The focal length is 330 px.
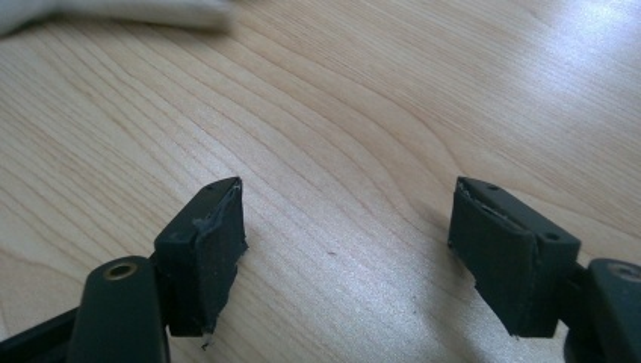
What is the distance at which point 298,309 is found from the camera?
0.320 feet

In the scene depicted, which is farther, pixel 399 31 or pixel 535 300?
pixel 399 31

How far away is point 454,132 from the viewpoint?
0.130 m

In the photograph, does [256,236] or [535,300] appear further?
[256,236]

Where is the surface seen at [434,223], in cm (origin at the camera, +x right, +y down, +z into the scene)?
(3.9, 1.4, 11.2)

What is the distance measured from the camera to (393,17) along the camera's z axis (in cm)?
16.4

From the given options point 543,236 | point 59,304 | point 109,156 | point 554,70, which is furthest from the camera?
point 554,70

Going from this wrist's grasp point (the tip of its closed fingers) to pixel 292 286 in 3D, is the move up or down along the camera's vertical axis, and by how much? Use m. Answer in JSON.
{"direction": "down", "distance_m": 0.026}

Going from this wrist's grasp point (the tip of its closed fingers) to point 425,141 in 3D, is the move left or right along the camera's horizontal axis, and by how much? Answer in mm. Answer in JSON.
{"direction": "right", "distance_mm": 32}

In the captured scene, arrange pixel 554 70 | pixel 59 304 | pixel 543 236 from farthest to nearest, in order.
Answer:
pixel 554 70
pixel 59 304
pixel 543 236

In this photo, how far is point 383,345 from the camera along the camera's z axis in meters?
0.093

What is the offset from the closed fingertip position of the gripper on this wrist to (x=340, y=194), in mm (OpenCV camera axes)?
(-1, -2, 4)

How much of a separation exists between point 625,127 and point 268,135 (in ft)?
0.469

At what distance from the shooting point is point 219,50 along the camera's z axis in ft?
0.498

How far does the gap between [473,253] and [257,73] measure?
0.112 metres

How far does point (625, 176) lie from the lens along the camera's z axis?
0.397 feet

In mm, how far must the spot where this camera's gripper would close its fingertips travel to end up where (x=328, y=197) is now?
7

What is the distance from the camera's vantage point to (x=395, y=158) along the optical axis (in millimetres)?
124

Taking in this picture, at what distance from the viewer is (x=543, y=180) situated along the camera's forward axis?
12.0 cm

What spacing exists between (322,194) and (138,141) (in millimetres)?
74

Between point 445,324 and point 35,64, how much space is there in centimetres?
19.6

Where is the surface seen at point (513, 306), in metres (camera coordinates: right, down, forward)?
(0.040, 0.026, 0.067)

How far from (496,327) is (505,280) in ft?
0.118

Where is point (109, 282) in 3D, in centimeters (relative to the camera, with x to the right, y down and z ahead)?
(-3.7, 1.8, 5.7)

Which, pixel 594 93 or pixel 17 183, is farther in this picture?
pixel 594 93

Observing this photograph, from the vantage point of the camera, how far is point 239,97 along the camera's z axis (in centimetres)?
13.8

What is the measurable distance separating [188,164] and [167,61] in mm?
59
